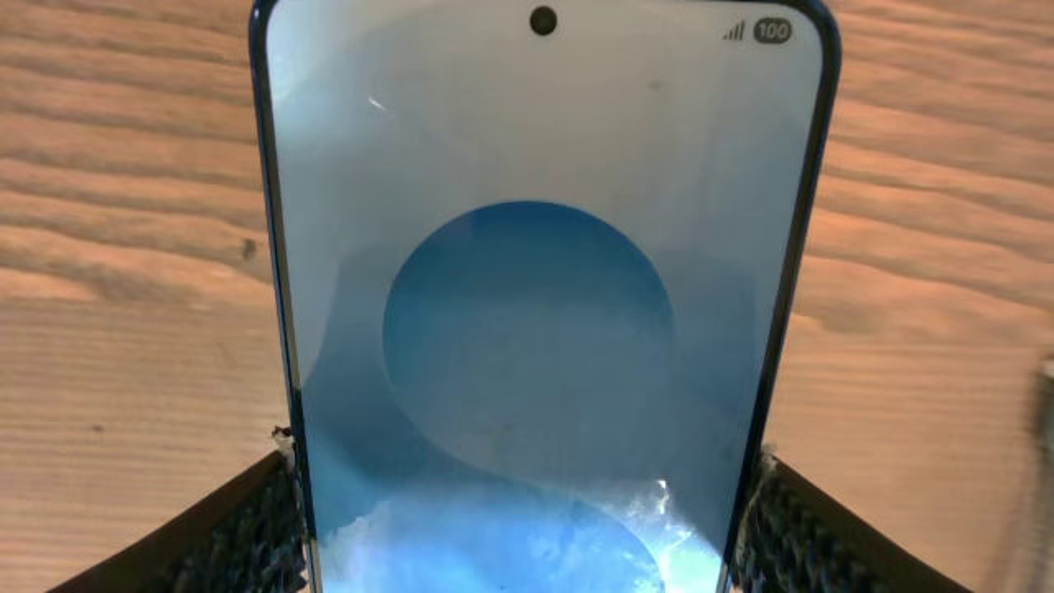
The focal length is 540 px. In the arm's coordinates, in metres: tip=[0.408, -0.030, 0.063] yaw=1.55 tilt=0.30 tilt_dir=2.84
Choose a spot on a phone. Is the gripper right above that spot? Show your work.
Phone: at (544, 158)
Where the gripper would land: (525, 485)
Error right in the image ≈ 0.001 m
Error up in the image ≈ 0.055 m
Image right, in the arm's axes = (cos(yaw), sin(yaw)) = (cos(1.55), sin(1.55)) = (0.021, 1.000)
Image up, in the arm's axes = (-sin(yaw), cos(yaw)) = (-1.000, 0.021)
Move = error right * image right + error up * image up = 0.001 * (0.021, 1.000) + 0.055 * (-1.000, 0.021) = (-0.055, 0.002) m
New position = tip + move = (0.408, -0.030) + (-0.055, 0.002) = (0.353, -0.028) m
Distance to move = sqrt((-0.055)^2 + 0.002^2) = 0.055 m
Lined up (within 0.02 m)? 0.055 >= 0.02, so no
